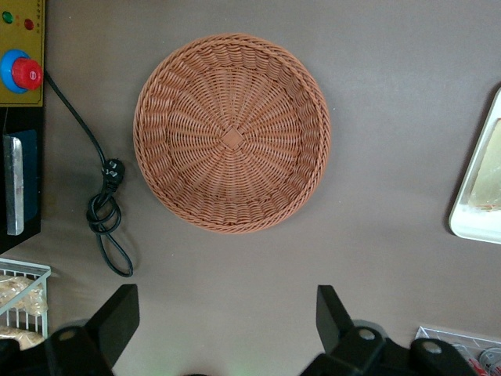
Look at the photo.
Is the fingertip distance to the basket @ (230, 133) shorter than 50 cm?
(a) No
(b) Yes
b
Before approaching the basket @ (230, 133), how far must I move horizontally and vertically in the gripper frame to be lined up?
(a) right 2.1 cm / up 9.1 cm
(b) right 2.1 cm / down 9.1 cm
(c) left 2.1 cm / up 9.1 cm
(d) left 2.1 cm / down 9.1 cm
c
